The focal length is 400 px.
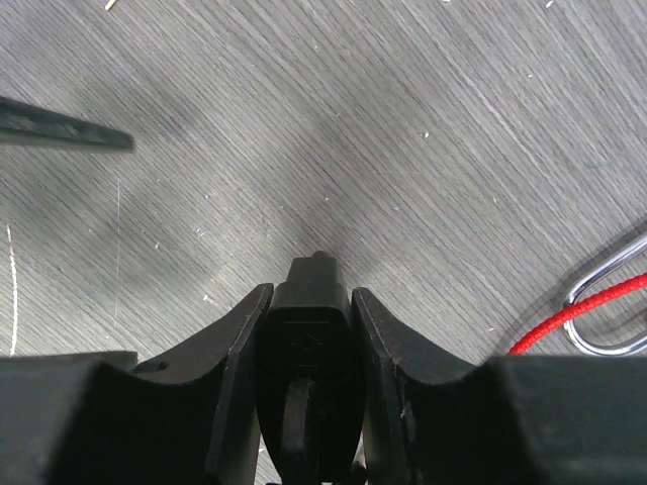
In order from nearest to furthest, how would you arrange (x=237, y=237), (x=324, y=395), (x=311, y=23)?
(x=324, y=395) → (x=311, y=23) → (x=237, y=237)

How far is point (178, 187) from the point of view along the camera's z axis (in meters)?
0.18

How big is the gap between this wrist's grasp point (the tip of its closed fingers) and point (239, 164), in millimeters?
72

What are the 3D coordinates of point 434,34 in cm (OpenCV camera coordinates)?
(4.9, -8.9, 16.5)

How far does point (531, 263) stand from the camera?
19.0cm

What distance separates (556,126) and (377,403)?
0.500ft

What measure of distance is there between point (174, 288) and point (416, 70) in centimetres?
15.1

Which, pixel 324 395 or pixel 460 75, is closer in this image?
pixel 324 395

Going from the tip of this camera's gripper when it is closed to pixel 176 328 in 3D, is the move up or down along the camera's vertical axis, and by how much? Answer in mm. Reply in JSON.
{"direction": "down", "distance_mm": 24}

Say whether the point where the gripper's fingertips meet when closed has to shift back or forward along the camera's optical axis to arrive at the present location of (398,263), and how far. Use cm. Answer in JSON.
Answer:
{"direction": "forward", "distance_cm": 4.2}

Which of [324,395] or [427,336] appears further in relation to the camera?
[427,336]

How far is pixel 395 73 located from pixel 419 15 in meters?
0.02

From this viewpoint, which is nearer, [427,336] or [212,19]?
[212,19]

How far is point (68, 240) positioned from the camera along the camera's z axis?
192 mm

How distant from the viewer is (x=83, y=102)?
0.17 meters

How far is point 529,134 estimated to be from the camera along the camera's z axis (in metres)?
0.17

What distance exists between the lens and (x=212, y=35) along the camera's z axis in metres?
0.17

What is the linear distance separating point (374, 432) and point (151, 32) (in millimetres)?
175

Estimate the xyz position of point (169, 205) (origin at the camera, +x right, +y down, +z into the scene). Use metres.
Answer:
(-0.070, -0.019, 0.186)

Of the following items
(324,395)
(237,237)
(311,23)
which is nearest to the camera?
(324,395)

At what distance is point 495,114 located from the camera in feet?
0.57

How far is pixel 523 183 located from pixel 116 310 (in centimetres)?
20.7

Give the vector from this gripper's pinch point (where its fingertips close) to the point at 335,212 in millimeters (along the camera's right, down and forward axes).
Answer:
(10, -34, 36)

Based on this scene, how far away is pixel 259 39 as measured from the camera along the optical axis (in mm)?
166

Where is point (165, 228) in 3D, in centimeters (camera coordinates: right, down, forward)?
(-7.3, -0.9, 18.9)

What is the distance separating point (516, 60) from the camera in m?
0.17

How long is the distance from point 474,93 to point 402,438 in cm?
15.3
